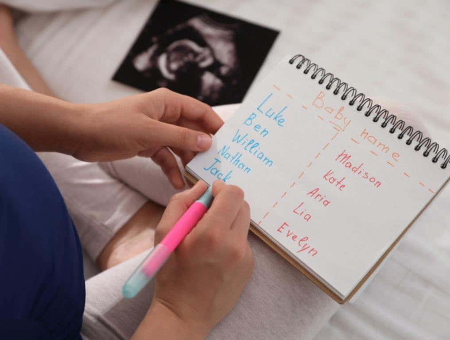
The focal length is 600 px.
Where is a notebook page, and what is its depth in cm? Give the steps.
Location: (320, 176)
Edges: (234, 115), (400, 232)
Size in pixels = sqrt((400 - 234)^2 + (232 - 115)^2) = 203 px
Real size ≈ 18.0 cm
Depth = focal length * real size / size in pixels = 600 * 18.0 / 203 = 53.2 cm
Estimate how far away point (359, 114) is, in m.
0.545
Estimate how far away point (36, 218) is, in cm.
46.9
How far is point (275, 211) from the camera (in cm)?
52.8
